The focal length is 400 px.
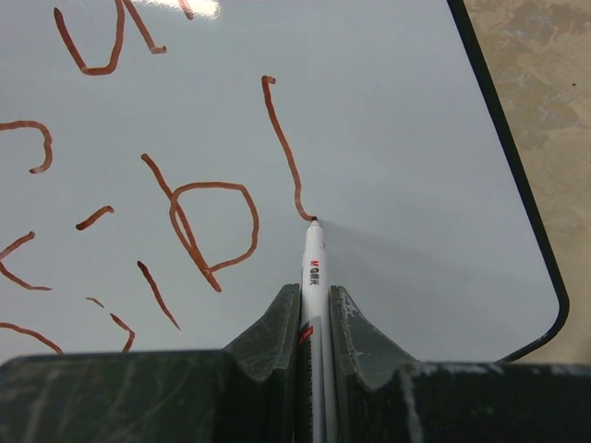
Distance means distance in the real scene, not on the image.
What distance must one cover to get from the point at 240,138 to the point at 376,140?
0.056 meters

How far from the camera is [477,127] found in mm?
153

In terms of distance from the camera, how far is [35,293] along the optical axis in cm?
19.1

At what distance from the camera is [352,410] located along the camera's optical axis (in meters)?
0.067

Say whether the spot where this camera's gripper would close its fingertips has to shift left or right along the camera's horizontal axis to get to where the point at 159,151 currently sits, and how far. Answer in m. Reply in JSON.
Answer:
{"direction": "left", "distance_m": 0.064}

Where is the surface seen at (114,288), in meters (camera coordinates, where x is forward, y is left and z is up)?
(0.192, 0.084, -0.031)

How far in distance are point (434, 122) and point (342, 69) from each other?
0.137 feet

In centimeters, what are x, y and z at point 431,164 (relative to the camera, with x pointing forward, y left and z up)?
(16.7, -5.8, 2.4)

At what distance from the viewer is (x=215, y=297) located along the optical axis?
0.194m

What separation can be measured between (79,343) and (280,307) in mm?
139

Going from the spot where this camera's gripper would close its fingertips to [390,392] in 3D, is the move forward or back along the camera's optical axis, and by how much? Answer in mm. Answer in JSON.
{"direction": "back", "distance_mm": 105}

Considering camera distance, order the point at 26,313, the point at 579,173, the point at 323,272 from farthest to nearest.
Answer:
the point at 579,173 → the point at 26,313 → the point at 323,272

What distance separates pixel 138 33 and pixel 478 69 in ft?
0.425

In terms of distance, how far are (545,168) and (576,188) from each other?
0.024 m

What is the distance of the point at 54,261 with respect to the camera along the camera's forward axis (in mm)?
185

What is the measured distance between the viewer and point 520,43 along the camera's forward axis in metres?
0.304

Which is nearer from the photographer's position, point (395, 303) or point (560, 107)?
point (395, 303)

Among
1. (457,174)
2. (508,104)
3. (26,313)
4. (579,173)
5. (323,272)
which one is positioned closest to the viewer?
(323,272)

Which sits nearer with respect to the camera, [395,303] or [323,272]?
[323,272]

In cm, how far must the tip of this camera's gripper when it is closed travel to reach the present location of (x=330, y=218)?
4.4

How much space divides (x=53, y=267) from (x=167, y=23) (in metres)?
0.118

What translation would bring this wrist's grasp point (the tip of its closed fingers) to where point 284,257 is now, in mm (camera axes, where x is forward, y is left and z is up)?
(38, 13, 11)

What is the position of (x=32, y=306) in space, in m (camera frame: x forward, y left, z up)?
(0.194, 0.123, -0.040)

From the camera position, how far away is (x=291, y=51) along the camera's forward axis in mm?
151

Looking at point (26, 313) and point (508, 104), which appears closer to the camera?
point (26, 313)

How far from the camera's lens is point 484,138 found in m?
0.155

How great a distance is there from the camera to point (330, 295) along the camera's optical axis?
130 millimetres
